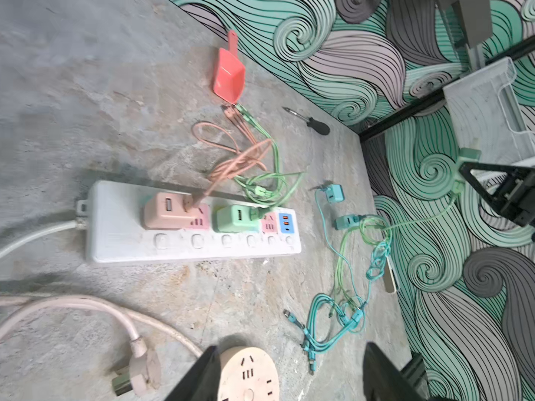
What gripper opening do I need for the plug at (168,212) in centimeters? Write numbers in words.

Four centimetres.

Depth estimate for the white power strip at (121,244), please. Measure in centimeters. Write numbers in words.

Twenty-five centimetres.

